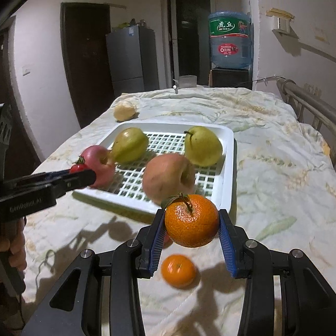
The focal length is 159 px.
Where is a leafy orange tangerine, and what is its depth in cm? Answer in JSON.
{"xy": [191, 223], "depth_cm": 9.5}
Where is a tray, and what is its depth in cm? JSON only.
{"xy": [228, 165], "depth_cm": 26.6}
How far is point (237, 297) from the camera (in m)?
0.138
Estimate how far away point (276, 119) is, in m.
0.445
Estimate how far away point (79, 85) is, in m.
1.261
